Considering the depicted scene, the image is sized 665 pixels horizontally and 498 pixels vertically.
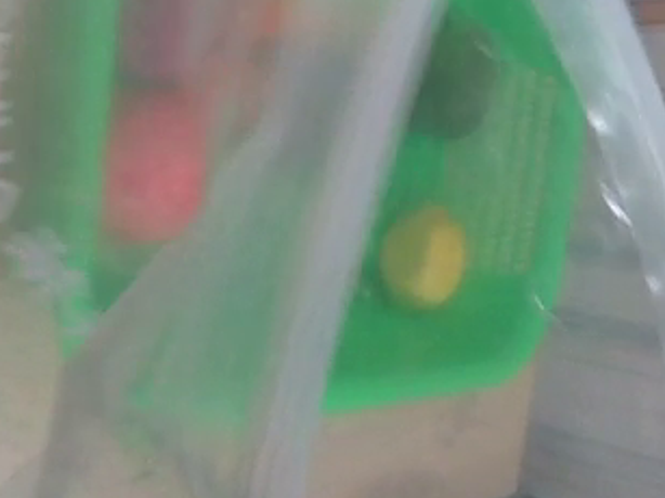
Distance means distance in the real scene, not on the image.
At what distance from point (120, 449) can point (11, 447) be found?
4.6cm

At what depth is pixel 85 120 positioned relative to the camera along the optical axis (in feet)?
1.118

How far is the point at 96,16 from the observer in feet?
1.088

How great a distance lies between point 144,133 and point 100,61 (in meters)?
0.036

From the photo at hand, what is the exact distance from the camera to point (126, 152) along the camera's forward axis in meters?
0.351

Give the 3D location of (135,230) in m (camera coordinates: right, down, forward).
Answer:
(-0.084, -0.008, 0.355)

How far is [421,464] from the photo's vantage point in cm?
66.7

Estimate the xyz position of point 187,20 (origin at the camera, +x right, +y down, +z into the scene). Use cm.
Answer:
(-6.2, -9.7, 35.6)

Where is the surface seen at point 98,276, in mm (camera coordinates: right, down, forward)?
(-99, 11, 350)

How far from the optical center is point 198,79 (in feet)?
1.175

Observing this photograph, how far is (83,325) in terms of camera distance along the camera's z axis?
349 millimetres

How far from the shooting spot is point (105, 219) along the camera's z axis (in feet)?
1.150

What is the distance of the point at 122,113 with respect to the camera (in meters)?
0.350

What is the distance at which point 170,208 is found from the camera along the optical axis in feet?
1.178
